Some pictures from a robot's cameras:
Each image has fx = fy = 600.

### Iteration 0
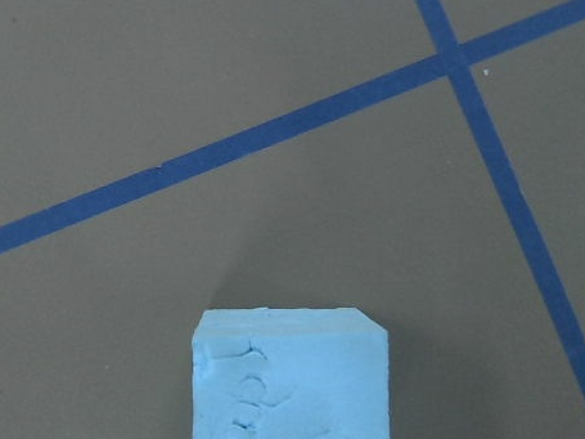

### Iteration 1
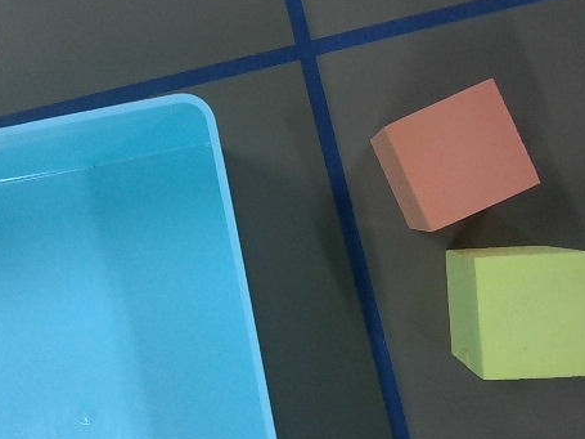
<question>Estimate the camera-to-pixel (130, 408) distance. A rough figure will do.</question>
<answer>374 millimeters</answer>
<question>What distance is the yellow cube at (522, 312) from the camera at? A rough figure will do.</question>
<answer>317 millimeters</answer>
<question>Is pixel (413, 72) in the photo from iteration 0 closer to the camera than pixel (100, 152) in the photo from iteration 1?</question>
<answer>yes</answer>
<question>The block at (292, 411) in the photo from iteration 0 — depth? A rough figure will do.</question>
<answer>182 millimeters</answer>
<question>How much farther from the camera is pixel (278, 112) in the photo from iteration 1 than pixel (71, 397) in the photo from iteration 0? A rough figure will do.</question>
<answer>134 millimeters</answer>
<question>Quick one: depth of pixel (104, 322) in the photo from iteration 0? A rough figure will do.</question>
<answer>239 millimeters</answer>
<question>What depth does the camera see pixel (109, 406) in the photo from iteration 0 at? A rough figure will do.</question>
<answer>239 millimeters</answer>
